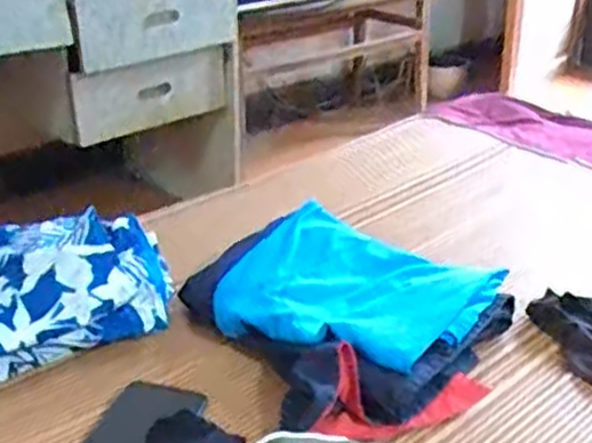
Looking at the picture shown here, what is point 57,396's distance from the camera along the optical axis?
73.6 cm

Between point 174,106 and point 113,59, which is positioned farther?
point 174,106

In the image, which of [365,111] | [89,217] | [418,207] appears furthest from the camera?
[365,111]

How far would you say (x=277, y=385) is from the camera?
0.76 meters

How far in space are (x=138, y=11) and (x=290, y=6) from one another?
1.886ft

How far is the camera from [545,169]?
115.8 cm

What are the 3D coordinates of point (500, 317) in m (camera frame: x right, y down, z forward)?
(0.208, 0.099, 0.792)

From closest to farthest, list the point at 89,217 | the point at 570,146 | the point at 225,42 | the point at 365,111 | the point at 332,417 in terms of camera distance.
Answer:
1. the point at 332,417
2. the point at 89,217
3. the point at 570,146
4. the point at 225,42
5. the point at 365,111

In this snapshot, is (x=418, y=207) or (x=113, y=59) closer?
(x=418, y=207)

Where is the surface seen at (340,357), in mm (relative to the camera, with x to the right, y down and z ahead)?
(38, 117, 668)

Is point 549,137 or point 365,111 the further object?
point 365,111

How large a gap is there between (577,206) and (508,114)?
350 millimetres

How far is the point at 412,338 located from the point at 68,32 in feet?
3.32

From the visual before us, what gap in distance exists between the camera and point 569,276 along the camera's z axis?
3.308 ft

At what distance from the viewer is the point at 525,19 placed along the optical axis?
258.7 cm

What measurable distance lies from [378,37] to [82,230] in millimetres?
1803

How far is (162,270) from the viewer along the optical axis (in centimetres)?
84.6

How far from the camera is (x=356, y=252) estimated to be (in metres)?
0.89

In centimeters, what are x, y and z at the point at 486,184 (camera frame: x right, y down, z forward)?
(28.0, -5.5, 114.2)

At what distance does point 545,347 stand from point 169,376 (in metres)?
0.38

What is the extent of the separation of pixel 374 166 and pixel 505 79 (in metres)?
1.58

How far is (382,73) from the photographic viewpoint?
2.59 meters

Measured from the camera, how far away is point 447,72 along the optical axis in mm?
2701
